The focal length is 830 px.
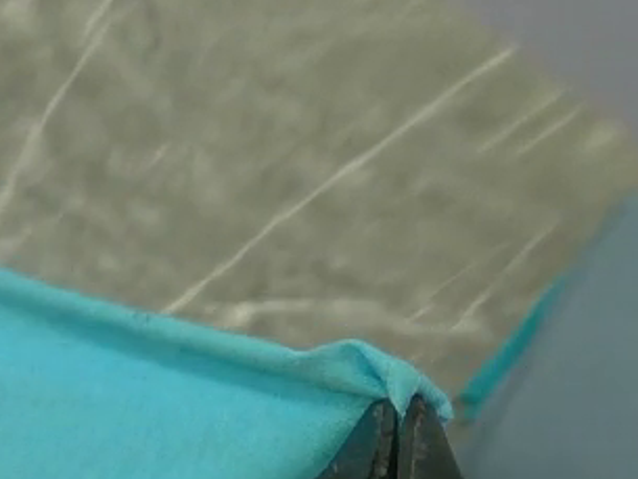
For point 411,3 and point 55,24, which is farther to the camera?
point 411,3

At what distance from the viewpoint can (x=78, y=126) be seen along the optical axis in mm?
498

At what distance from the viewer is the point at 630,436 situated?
401mm

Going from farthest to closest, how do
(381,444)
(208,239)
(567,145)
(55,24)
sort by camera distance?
(567,145) > (55,24) > (208,239) > (381,444)

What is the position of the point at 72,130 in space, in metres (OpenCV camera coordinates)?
(-0.138, -0.060, 0.496)

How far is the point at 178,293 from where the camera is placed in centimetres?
47.2

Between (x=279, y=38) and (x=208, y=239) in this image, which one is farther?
(x=279, y=38)

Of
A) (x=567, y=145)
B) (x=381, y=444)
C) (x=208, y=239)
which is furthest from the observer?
(x=567, y=145)

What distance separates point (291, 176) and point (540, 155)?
17.3cm

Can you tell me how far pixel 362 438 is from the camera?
12.3 cm

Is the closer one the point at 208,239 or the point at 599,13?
the point at 208,239

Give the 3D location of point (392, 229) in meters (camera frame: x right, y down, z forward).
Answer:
(0.046, -0.006, 0.513)

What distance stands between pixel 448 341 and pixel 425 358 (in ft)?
0.062

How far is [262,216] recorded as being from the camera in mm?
499

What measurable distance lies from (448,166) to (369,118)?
60 mm

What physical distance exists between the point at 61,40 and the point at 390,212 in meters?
0.216

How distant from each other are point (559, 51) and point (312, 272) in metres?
0.237

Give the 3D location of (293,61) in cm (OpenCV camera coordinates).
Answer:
(-1.4, -11.2, 54.3)

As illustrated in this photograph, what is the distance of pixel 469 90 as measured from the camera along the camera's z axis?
563 millimetres

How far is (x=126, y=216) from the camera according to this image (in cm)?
48.2

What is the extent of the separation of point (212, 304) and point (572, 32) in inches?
11.67

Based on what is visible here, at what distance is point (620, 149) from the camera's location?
0.572 m

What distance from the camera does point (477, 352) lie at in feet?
1.618
